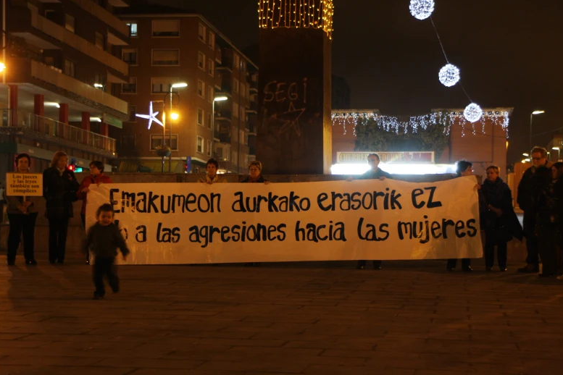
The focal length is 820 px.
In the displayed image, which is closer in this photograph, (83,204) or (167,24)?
(83,204)

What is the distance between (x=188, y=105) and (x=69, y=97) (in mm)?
25859

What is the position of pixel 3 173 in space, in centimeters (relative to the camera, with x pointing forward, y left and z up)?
(4622, 1568, 80)

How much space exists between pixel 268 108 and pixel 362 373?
33.1 ft

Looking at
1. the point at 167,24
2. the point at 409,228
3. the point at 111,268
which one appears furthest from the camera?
the point at 167,24

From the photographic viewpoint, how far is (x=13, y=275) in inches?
444

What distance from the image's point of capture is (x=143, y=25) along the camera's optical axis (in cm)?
7800

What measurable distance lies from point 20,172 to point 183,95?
6590 centimetres

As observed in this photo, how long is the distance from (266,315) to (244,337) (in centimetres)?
117

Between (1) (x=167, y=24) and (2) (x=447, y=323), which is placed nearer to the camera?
(2) (x=447, y=323)

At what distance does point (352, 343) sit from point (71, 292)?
4.36 metres

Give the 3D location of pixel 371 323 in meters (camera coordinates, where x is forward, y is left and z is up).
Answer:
(7.36, -0.81, -1.22)

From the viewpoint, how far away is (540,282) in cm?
1111

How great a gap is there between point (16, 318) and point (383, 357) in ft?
11.8

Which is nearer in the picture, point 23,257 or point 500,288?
point 500,288

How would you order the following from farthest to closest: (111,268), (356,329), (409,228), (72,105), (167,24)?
1. (167,24)
2. (72,105)
3. (409,228)
4. (111,268)
5. (356,329)

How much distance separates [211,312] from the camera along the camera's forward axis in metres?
8.00

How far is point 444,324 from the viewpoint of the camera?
733 cm

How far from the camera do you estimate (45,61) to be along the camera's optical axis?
52.1 metres

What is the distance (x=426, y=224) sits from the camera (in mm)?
13000

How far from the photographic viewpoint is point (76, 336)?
6.61 m

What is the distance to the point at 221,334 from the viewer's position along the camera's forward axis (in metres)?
6.78

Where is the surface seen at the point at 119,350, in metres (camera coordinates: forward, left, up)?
(6.05, 1.19, -1.20)
